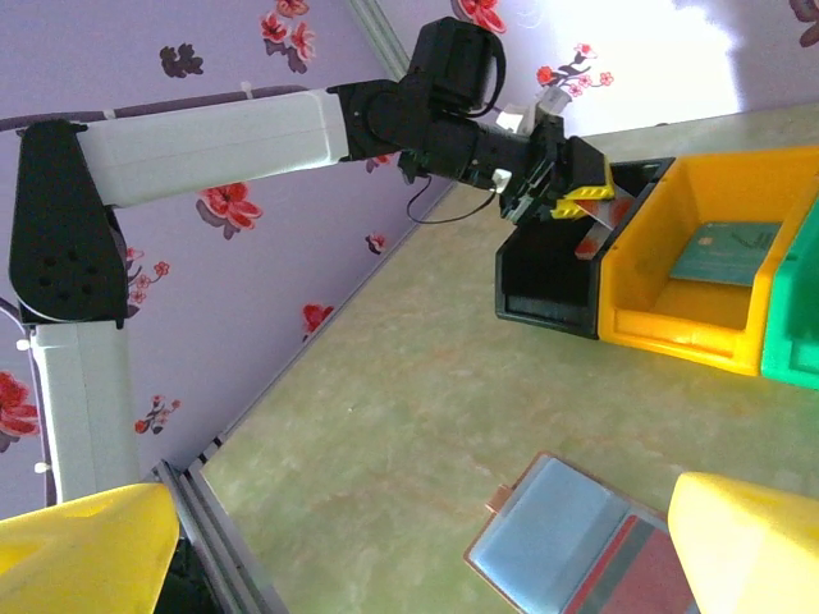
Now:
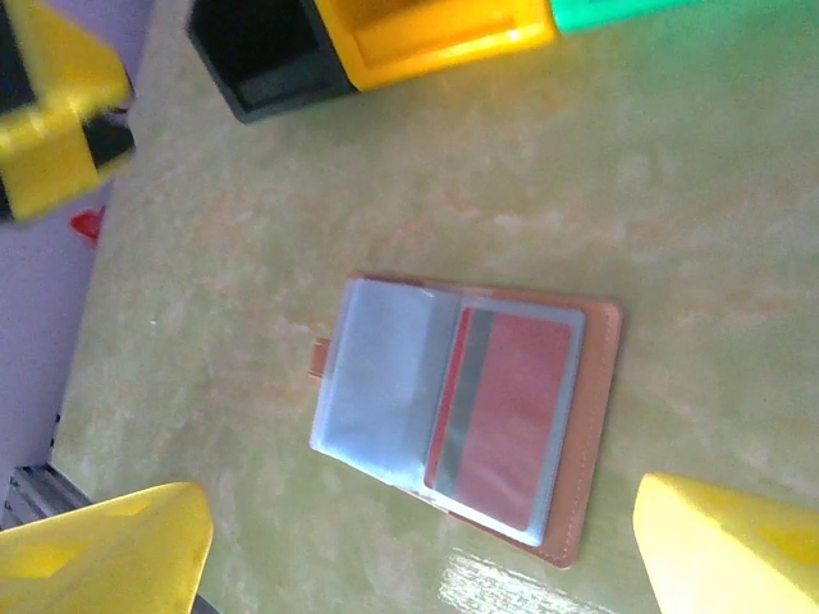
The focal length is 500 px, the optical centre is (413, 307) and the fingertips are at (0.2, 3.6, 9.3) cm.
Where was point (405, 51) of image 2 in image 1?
[644, 335]
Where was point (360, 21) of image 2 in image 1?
[623, 305]
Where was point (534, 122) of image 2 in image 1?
[721, 416]
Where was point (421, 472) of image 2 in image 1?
out of view
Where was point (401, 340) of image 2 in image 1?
[573, 514]
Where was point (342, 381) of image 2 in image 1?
[514, 522]
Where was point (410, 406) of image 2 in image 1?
[565, 563]
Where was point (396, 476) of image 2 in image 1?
[534, 608]
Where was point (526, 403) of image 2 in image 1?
[662, 602]
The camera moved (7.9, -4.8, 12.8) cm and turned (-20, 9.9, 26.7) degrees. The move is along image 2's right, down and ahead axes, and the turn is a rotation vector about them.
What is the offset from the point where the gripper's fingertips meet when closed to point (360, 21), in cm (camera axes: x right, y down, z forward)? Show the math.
Match in image 1: (623, 305)
Lens distortion: small
With the camera's turn undone = (623, 305) rotated by (20, -9.9, -26.7) degrees = (479, 53)
Parallax in x = 479 - 360 = 119 px
Pixels from centre = 479 - 413 = 66 px
Depth = (focal length * move right - pixels from centre * move ahead) / parallax = (500 * 7.9 - 66 * 12.8) / 119 = (3950 - 844.8) / 119 = 3105.2 / 119 = 26.1 cm
Right of the camera ≈ -2.8 cm
Down from the camera ≈ -15.1 cm
From the fingertips = (right, down, depth) - fingertips = (-2.8, -15.1, 26.1) - (0.2, 3.6, 9.3) = (-3.0, -18.7, 16.8) cm
Between the fingers? no
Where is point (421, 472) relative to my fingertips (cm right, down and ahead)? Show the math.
Match in image 1: out of view, so can't triangulate
Depth by eye ≈ 23.4 cm
Right of the camera = (x - centre x) * depth / focal length = (421 - 413) * 23.4 / 500 = 0.4 cm
Down from the camera = (y - centre y) * depth / focal length = (472 - 307) * 23.4 / 500 = 7.7 cm
From the fingertips = (right, down, depth) - fingertips = (0.4, 7.7, 23.4) - (0.2, 3.6, 9.3) = (0.2, 4.1, 14.1) cm
Between the fingers? no
